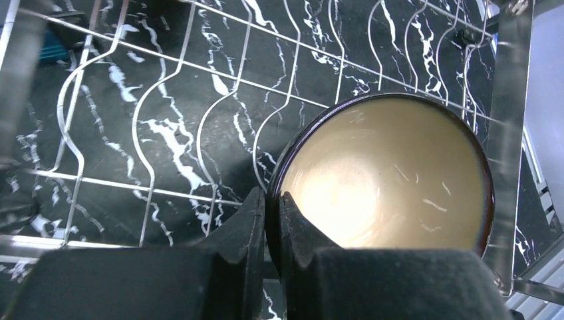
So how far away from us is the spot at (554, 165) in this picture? Roughly 40.7 cm from the viewpoint.
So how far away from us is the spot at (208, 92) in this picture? Roughly 23.3 cm from the viewpoint.
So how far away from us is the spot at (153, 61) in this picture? Roughly 21.9 cm from the viewpoint.
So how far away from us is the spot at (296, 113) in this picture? Roughly 25.9 cm from the viewpoint.
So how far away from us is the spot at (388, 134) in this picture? Roughly 16.4 cm from the viewpoint.
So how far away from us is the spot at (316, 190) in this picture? Roughly 16.3 cm from the viewpoint.
